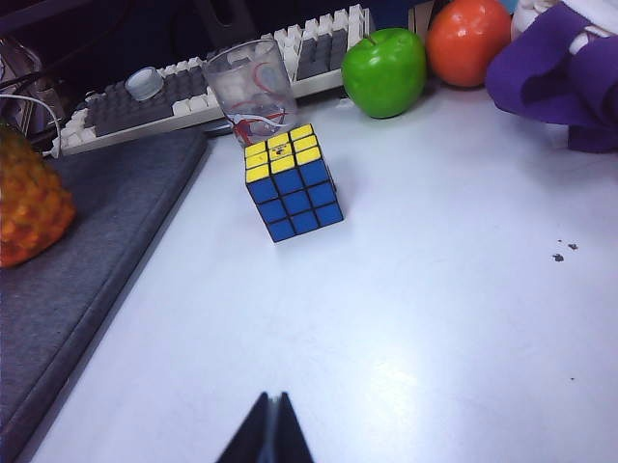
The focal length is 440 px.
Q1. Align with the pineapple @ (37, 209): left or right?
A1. Left

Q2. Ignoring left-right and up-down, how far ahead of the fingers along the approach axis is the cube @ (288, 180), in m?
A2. 0.217 m

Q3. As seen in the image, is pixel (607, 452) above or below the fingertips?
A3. Below

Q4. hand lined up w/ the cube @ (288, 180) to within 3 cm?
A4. Nope

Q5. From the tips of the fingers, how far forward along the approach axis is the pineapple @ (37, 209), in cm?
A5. 26.3 cm

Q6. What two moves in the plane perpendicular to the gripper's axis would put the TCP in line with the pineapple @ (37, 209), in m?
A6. Left 0.234 m / down 0.101 m

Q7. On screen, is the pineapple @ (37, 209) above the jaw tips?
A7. Yep

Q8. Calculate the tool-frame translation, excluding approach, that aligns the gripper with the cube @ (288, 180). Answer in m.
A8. Left 0.014 m / down 0.049 m

